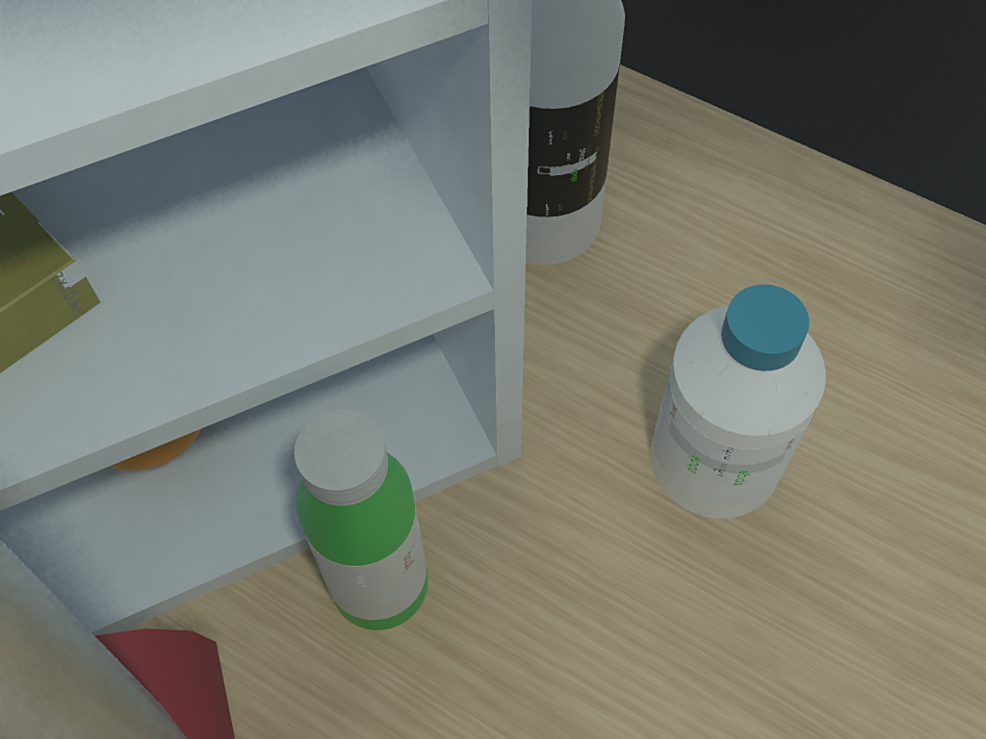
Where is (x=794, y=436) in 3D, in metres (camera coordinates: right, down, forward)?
(0.119, 0.026, 0.450)

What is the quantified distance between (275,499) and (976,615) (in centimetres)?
30.7

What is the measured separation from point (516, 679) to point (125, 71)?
1.000 feet

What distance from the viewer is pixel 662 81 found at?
1847 mm

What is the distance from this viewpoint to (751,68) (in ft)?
6.097

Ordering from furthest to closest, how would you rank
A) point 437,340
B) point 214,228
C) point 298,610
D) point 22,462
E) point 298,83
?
1. point 437,340
2. point 298,610
3. point 214,228
4. point 22,462
5. point 298,83

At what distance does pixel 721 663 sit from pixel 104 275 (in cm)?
29.0

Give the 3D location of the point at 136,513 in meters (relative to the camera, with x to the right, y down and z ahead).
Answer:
(-0.157, 0.063, 0.502)

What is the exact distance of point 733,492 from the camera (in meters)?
0.484

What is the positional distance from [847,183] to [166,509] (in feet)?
1.248

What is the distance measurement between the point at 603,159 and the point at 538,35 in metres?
0.093

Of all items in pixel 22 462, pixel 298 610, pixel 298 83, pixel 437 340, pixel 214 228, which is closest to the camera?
pixel 298 83

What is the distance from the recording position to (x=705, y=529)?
0.508 meters

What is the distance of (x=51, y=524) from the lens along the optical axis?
499 millimetres

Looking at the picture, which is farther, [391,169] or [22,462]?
[391,169]

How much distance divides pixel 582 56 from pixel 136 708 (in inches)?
12.43

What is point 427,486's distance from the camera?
0.507 meters

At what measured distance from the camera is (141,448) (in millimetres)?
378

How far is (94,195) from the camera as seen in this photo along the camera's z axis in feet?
1.371

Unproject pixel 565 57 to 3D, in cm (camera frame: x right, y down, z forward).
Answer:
(2.9, -12.4, 45.5)

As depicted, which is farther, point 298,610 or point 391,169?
point 298,610

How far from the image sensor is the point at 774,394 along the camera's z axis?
430 millimetres
